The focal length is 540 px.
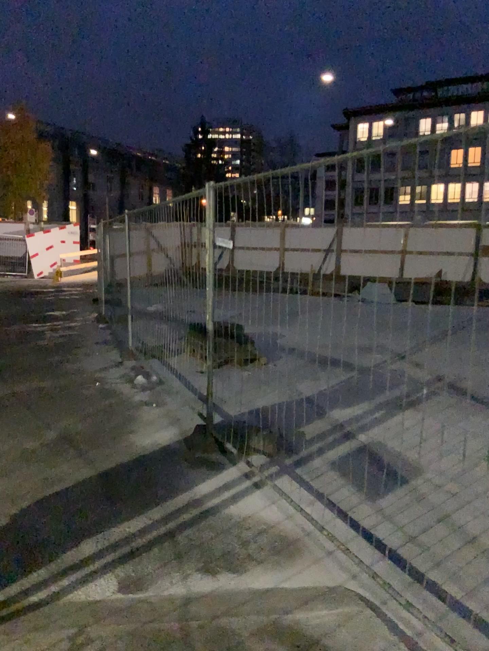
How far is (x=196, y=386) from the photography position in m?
4.44

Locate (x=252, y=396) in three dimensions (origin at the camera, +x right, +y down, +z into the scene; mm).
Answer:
(54, 493, 3398)

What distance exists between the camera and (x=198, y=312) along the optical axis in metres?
4.57

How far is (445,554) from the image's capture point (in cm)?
271

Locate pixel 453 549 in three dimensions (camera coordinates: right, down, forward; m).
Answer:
(1.07, 1.18, 2.76)

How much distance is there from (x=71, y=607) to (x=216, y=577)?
64 centimetres

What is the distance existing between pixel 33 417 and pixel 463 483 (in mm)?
3432

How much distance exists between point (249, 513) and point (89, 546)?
2.90 feet

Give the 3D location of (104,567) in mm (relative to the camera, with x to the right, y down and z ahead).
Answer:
(-661, 1184, 2574)

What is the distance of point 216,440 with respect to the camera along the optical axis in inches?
158

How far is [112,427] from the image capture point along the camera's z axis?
4.40 metres

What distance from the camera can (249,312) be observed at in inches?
134

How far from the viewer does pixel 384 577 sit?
2469 millimetres

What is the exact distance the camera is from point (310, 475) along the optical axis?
3576 mm

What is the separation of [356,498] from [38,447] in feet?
7.61

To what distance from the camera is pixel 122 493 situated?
331 centimetres

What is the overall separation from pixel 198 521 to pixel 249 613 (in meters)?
0.82
